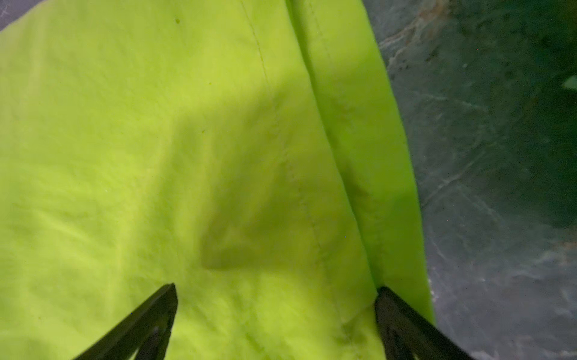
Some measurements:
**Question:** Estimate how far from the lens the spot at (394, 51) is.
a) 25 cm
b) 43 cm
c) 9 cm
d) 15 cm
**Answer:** c

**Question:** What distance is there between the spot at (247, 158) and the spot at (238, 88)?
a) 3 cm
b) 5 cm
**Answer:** a

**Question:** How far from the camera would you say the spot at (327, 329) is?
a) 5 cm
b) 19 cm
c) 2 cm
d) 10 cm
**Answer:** d

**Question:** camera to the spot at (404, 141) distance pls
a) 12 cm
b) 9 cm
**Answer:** b

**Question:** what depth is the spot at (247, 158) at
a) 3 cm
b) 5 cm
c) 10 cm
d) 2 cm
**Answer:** c

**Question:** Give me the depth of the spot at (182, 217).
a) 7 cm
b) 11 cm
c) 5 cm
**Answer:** b

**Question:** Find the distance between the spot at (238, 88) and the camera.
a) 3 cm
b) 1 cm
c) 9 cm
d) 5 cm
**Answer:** c

